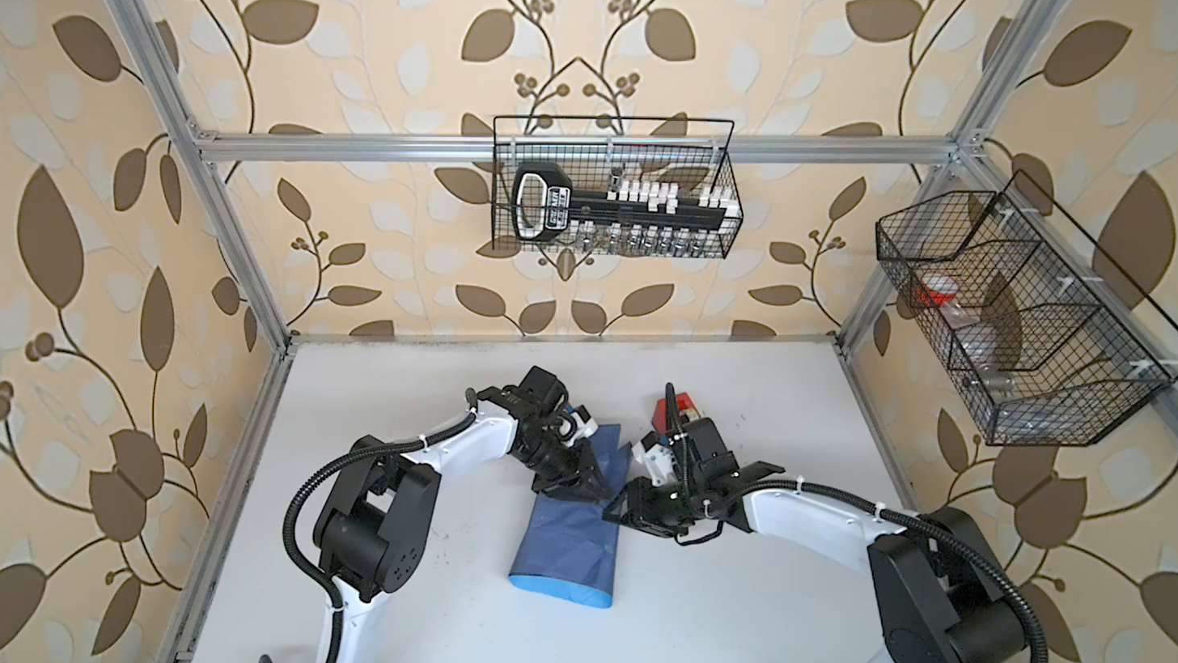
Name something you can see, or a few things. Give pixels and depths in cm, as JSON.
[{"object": "red capped clear container", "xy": [937, 288], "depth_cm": 82.1}, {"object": "black socket wrench set", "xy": [633, 217], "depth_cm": 84.7}]
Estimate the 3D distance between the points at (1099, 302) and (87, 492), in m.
1.228
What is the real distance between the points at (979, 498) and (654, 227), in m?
0.650
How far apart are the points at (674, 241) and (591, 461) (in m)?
0.352
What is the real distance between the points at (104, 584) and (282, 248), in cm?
61.7
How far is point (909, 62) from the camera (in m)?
0.850
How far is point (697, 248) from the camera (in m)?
0.899
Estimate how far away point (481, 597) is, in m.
0.901
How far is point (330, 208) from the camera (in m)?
1.035
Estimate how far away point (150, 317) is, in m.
0.845
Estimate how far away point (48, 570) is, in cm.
68.0
